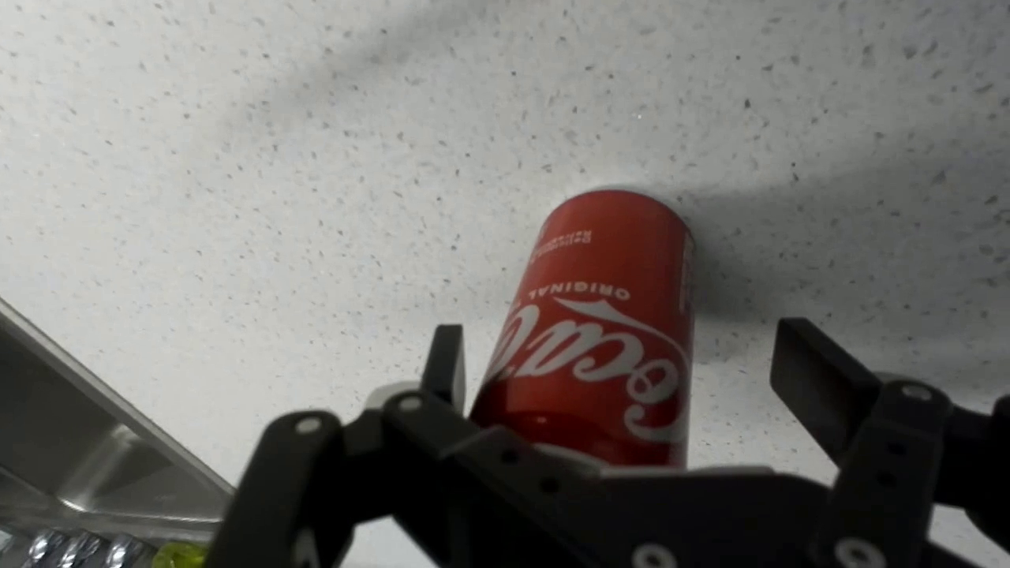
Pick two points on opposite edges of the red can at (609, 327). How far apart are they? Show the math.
Physical span ≈ 5.2 cm
Opposite edges: (506, 322), (692, 331)
Apparent span = √((692 − 506)² + (331 − 322)²) = 186 px
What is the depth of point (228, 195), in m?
0.250
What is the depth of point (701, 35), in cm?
15.7
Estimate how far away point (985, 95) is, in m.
0.148
